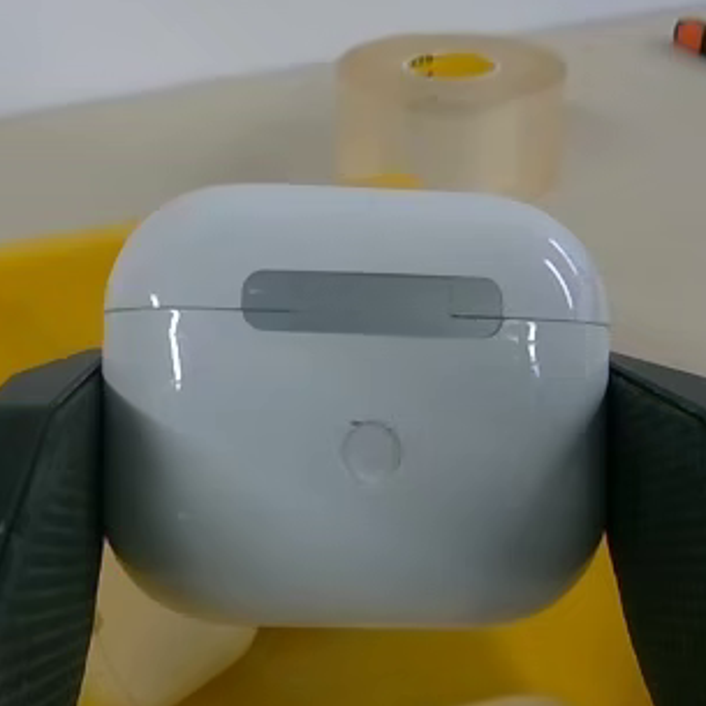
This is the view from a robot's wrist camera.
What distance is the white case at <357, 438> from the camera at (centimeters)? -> 8.8 centimeters
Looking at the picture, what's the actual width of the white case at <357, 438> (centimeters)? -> 4.8 centimeters
